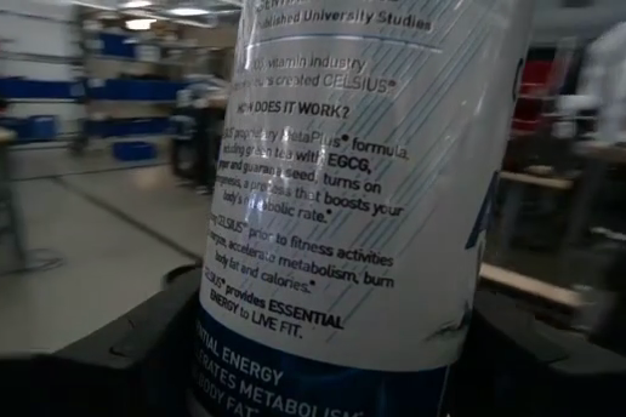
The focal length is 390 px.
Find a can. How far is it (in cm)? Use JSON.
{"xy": [343, 207], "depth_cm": 6.4}
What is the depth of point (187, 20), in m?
4.80
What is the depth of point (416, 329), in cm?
6.6
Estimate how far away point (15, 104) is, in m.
4.14
